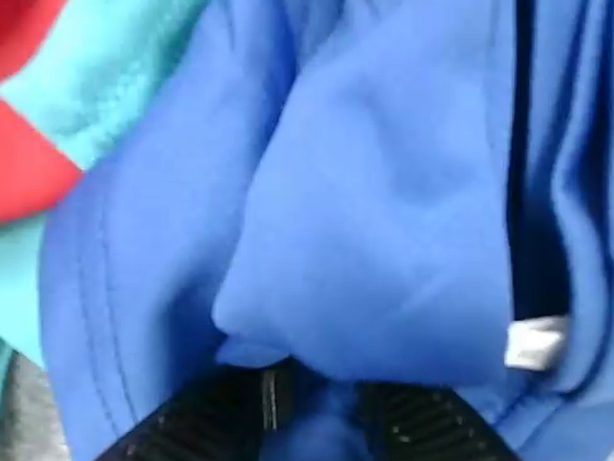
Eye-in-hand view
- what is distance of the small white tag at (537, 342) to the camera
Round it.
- About 0.12 m.
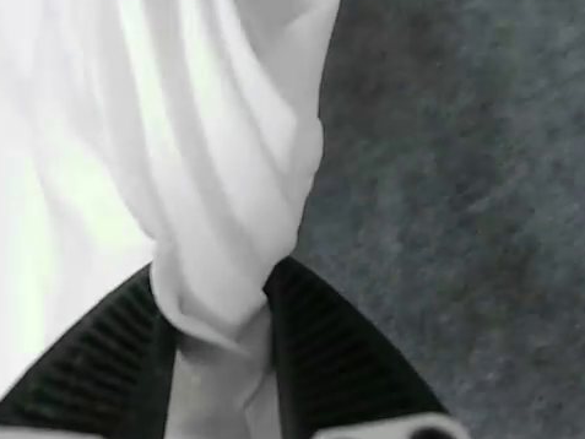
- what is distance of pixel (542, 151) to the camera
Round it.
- About 0.19 m.
